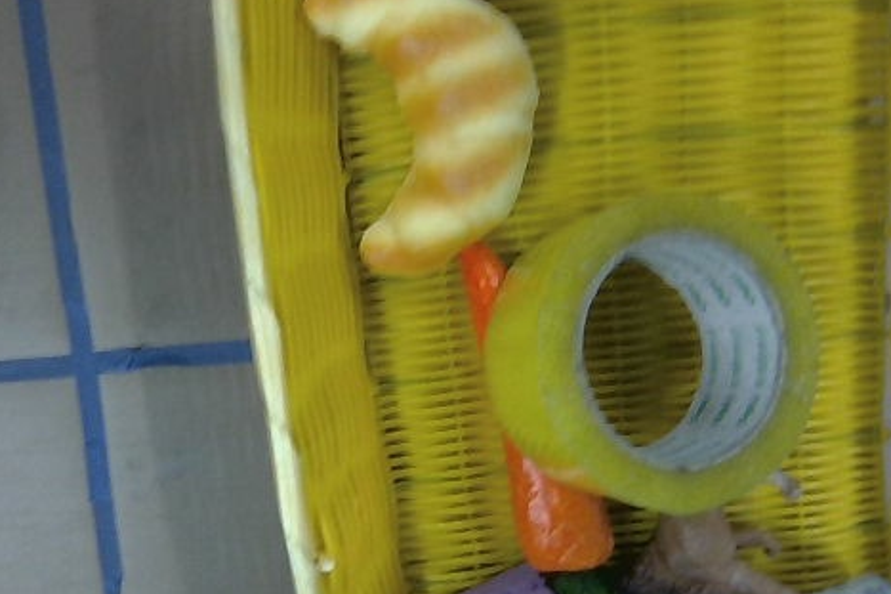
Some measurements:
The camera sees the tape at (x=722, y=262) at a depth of 315 millimetres.
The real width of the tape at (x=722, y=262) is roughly 115 millimetres.
